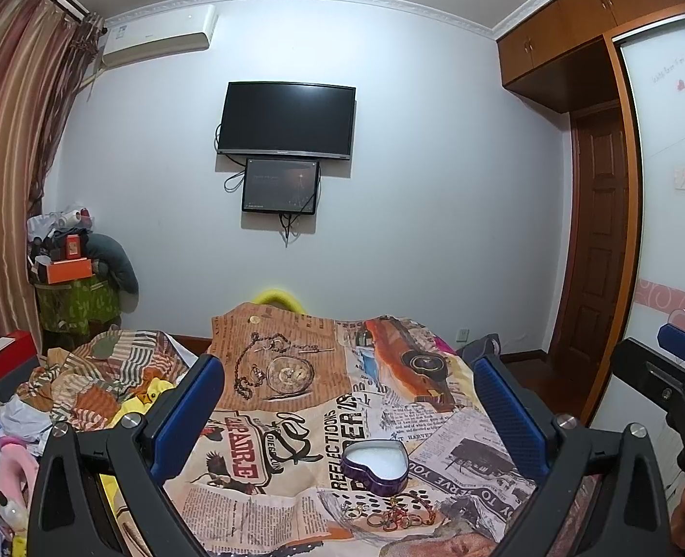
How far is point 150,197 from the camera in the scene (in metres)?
1.429

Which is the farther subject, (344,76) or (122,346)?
(344,76)

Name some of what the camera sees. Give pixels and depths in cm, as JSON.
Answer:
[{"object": "printed cloth", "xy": [269, 489], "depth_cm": 33.2}, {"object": "heart-shaped tin", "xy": [375, 465], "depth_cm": 36.7}]

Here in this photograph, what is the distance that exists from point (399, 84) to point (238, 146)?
101.0 centimetres

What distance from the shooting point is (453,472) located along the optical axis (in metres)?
0.359

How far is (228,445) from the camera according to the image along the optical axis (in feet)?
1.314

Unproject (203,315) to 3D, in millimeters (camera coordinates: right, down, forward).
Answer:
(-814, 219, 1605)

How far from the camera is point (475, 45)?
58.23 inches

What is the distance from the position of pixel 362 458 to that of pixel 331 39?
1.993 metres

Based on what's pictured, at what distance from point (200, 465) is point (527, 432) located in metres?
0.440

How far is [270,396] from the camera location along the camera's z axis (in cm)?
68.1

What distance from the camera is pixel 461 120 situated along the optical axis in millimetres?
1583

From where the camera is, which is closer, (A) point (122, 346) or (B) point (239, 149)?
(A) point (122, 346)

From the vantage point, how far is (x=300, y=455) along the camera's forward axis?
1.306 feet

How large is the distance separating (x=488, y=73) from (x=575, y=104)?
2.315 feet

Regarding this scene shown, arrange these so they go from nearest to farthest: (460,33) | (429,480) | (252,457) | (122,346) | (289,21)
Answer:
(429,480), (252,457), (122,346), (289,21), (460,33)

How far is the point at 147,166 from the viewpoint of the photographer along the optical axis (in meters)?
1.392

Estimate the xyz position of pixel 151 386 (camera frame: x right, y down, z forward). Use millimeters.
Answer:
(-497, 282, 624)
